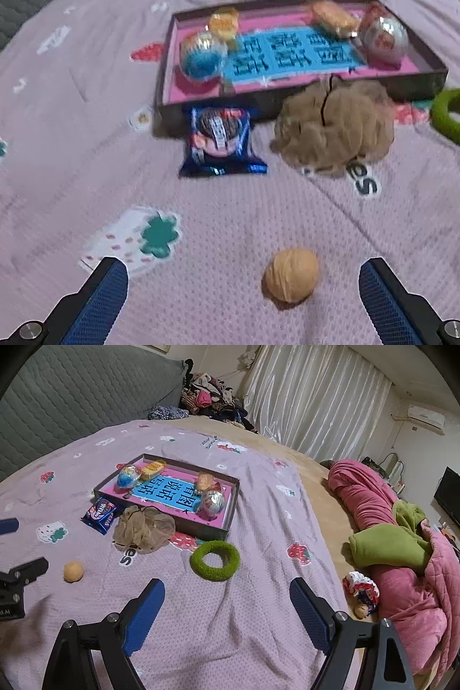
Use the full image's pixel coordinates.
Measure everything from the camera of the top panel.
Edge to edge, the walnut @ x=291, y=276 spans 0.032 m.
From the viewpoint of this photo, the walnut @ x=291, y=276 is 0.183 m away.
